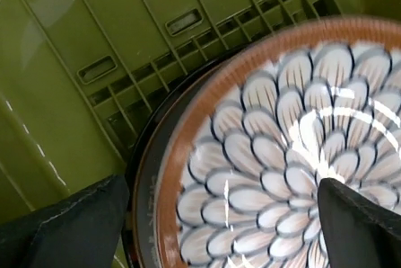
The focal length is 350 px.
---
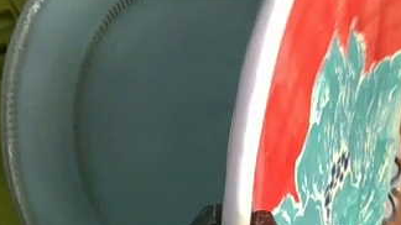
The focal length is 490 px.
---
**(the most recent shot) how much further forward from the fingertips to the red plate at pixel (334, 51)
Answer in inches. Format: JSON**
{"value_in": 3.3}

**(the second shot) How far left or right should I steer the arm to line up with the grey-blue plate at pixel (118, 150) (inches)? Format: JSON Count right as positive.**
{"right_in": -2.3}

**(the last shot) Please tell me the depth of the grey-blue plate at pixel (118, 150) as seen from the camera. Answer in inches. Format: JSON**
{"value_in": 8.8}

